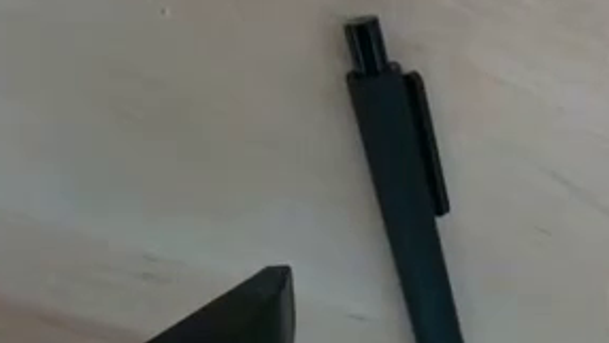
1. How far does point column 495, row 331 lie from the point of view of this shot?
About 15.2 cm.
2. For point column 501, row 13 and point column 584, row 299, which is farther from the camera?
Point column 584, row 299.
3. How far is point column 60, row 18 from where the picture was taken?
About 11.5 cm.
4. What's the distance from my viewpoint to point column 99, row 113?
About 12.1 cm.
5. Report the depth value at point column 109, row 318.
About 13.4 cm.
